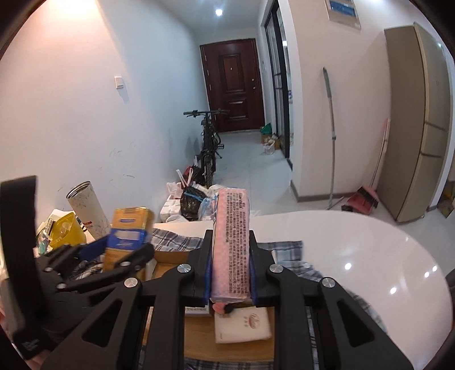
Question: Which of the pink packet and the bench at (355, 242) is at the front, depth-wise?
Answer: The pink packet.

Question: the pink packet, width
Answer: 2.1 cm.

